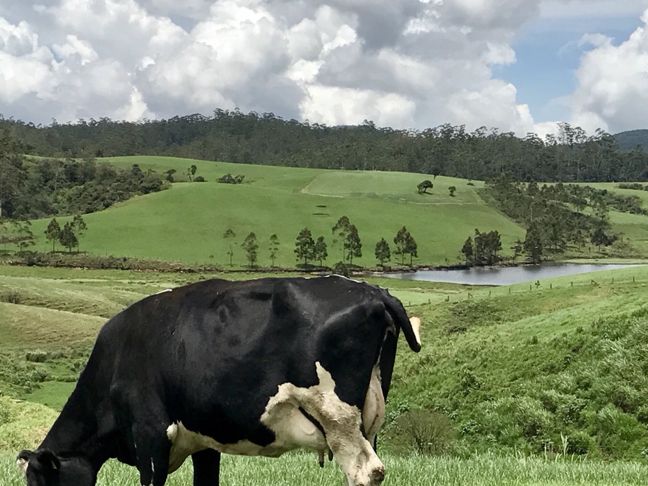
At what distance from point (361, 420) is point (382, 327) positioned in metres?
0.85

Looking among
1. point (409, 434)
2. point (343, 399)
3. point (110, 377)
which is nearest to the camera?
point (343, 399)

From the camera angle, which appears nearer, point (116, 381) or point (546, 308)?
point (116, 381)

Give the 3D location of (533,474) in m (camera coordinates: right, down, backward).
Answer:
(3.71, 4.11, -16.26)

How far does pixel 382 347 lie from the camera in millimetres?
8463

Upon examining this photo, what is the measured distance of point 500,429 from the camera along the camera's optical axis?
34.6 m

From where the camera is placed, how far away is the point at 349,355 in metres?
8.27

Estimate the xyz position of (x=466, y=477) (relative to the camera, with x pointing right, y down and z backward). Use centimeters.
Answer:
(232, 381, -1500)

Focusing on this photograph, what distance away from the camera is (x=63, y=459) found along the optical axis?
10.1 meters

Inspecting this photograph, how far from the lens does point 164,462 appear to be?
9.10 meters

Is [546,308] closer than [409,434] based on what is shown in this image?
No

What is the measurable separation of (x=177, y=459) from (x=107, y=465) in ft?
30.2

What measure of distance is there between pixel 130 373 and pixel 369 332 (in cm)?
269

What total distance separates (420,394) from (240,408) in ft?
114

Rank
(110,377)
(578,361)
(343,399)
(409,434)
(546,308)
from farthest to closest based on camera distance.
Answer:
(546,308), (578,361), (409,434), (110,377), (343,399)

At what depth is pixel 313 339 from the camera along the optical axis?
27.3 feet

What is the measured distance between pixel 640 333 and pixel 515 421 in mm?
7300

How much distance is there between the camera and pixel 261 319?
8.62 metres

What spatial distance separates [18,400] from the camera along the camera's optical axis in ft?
162

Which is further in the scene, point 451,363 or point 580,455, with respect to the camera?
point 451,363

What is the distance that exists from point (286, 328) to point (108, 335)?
2.41m

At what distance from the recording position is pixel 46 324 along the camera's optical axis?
78.6 meters

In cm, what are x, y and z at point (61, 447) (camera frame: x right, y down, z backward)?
(-277, 218, -1015)
